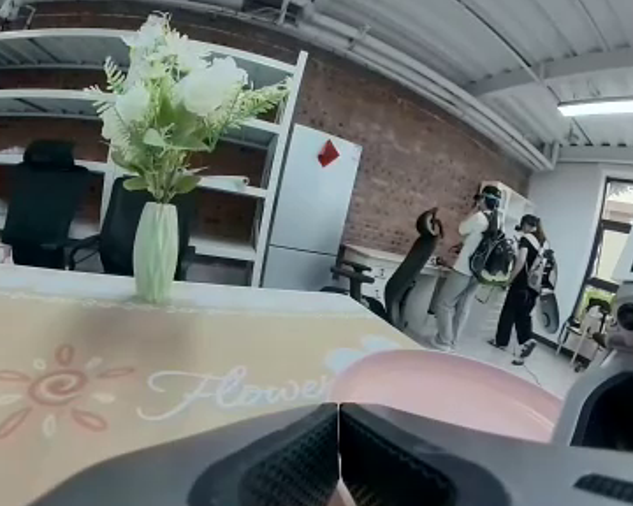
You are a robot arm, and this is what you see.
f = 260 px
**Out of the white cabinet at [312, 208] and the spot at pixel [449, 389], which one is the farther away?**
white cabinet at [312, 208]

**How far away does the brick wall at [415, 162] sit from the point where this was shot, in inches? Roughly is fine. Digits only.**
108

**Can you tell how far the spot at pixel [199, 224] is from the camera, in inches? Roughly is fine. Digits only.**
83

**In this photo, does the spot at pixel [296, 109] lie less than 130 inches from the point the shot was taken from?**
yes

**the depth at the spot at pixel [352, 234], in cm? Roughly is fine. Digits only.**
266

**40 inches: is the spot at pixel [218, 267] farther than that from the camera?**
yes

